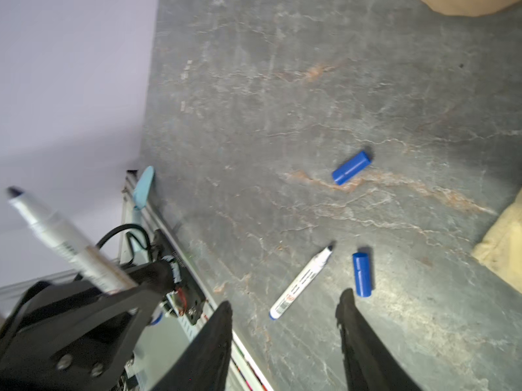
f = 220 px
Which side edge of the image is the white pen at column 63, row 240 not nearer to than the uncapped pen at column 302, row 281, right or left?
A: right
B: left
A

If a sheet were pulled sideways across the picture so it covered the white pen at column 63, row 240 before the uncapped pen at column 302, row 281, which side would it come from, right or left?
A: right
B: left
B

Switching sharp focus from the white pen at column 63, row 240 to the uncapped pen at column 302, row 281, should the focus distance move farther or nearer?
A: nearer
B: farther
B

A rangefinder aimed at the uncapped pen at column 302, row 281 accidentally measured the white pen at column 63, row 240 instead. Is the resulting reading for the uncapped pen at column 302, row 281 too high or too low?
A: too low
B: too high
A

